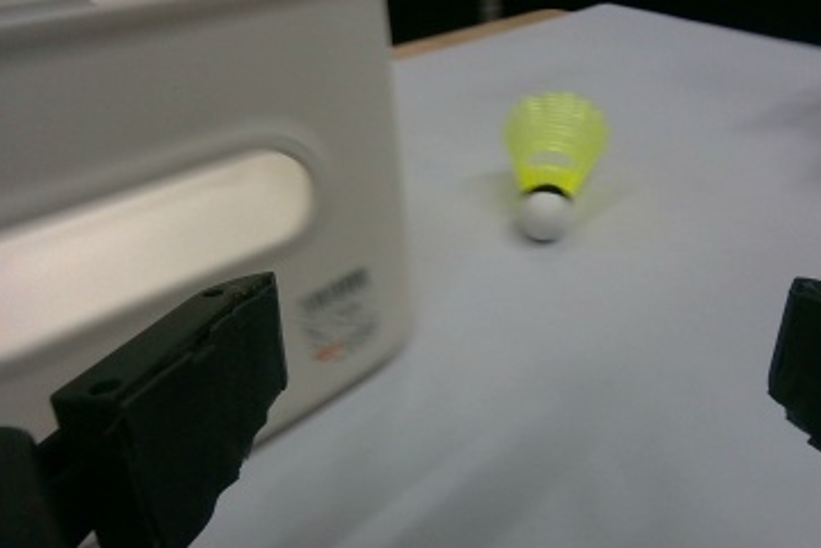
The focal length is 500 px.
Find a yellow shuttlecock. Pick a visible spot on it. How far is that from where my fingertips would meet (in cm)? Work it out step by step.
Where the fingertips would meet: at (526, 302), depth ≈ 11.2 cm
Yellow shuttlecock: at (557, 131), depth ≈ 28.1 cm
Forward = object depth − fingertip depth = 28.1 − 11.2 = 16.9 cm
Right of the fingertips ≈ 3.4 cm
Down from the fingertips ≈ -8.7 cm
Total distance = √(forward² + right² + down²) = √(16.9² + 3.4² + (-8.7)²) = 19.3 cm
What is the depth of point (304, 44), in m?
0.120
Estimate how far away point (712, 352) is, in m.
0.217
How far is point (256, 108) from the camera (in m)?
0.119
